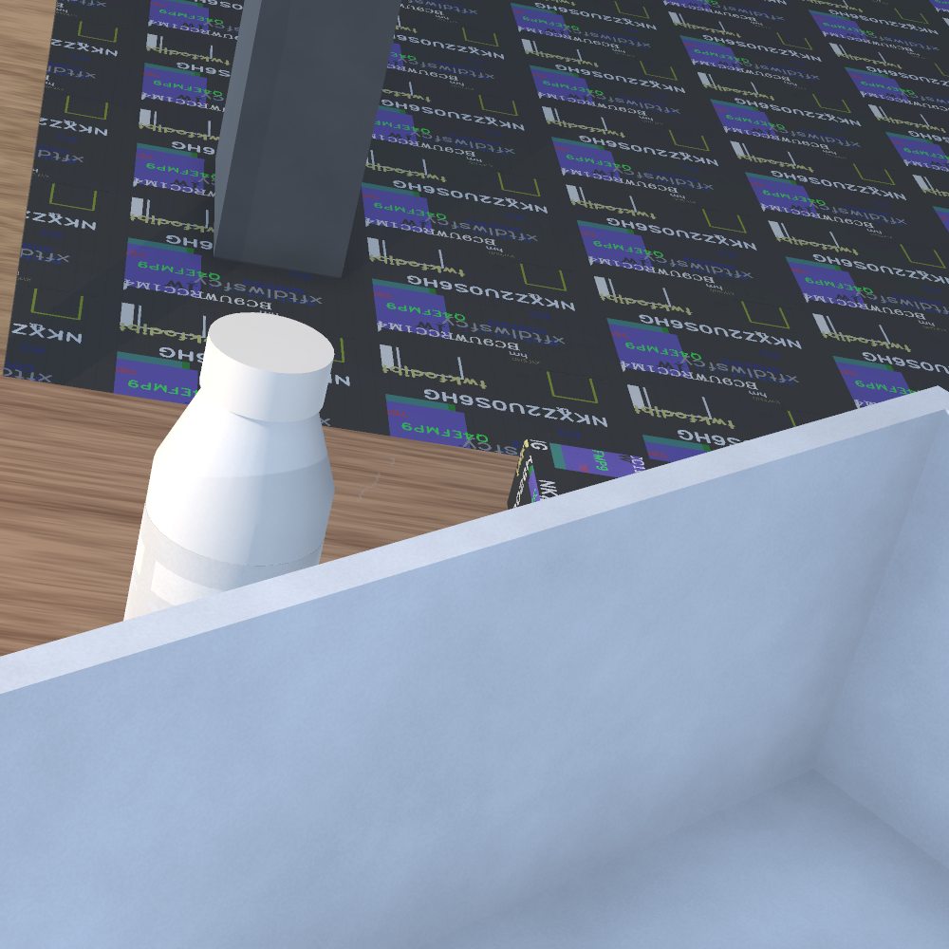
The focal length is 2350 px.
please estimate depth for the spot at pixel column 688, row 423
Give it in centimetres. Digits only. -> 235.8
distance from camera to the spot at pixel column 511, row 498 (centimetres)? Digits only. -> 75.2
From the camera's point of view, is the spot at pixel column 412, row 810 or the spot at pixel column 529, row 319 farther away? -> spot at pixel column 529, row 319
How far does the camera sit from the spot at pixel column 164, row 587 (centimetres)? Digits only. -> 56.5
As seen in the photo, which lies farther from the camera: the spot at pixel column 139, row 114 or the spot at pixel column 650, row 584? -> spot at pixel column 139, row 114
